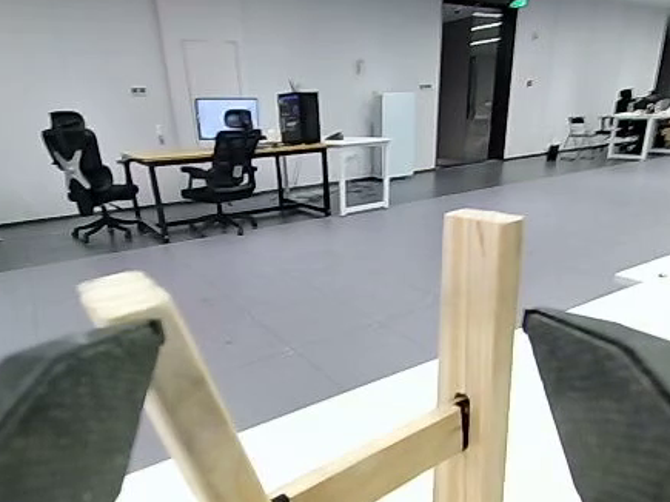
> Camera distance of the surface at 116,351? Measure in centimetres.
I'd say 7.5 centimetres.
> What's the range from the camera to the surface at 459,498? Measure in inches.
8.6 inches, roughly.
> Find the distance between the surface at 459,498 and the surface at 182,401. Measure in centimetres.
Around 17.2 centimetres.
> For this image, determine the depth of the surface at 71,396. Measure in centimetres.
Its depth is about 6.2 centimetres.
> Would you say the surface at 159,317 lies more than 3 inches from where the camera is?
Yep
